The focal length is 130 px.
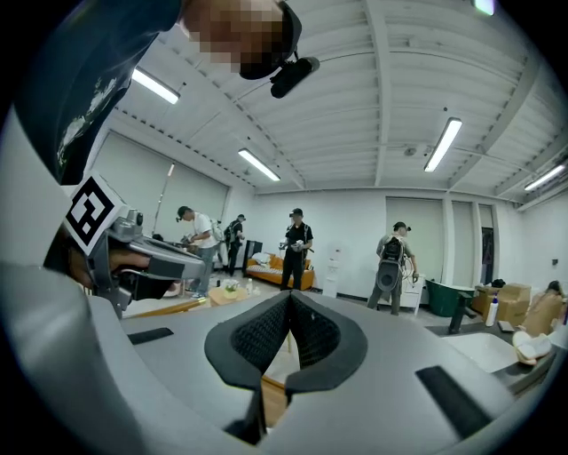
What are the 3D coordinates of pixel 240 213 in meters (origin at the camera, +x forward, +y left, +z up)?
(4.065, 1.578, 0.403)

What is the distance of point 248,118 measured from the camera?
5.444 ft

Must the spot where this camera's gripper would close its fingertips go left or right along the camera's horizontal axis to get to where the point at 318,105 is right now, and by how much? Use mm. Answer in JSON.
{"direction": "right", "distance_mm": 349}

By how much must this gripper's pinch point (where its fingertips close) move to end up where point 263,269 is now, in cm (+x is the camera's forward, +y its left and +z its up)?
(308.6, 68.3, -101.4)

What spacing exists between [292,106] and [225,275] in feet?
11.921

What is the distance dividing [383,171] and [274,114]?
234.1 cm

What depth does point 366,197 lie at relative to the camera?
2.913 m

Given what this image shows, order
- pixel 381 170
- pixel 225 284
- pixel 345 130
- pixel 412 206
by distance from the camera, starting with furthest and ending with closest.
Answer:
1. pixel 412 206
2. pixel 381 170
3. pixel 345 130
4. pixel 225 284

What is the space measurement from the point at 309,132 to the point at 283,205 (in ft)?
7.572

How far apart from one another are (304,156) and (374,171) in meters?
1.511

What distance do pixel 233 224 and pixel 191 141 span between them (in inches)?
85.40

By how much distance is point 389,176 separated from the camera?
248.0 centimetres

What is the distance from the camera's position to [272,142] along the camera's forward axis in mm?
2180

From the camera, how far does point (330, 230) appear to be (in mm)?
3173

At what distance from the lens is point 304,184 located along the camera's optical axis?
3.484 meters

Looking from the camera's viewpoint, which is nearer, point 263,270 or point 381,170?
point 381,170

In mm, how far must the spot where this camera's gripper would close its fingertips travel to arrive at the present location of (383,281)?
2188

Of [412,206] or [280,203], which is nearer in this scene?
[412,206]

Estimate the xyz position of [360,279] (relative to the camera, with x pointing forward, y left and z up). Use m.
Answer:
(2.635, -1.521, -1.157)

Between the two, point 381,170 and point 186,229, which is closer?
point 381,170

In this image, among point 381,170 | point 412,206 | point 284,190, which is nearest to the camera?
point 381,170

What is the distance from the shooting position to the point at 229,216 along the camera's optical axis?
3.724 meters

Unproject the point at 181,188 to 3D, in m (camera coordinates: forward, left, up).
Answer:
(2.624, 2.618, 0.901)

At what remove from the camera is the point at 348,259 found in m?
2.847

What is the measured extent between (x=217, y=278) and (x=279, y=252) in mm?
1712

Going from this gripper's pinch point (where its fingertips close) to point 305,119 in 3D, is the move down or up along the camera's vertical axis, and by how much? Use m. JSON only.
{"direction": "up", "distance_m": 1.568}

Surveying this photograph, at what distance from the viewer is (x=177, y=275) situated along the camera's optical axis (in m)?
0.130
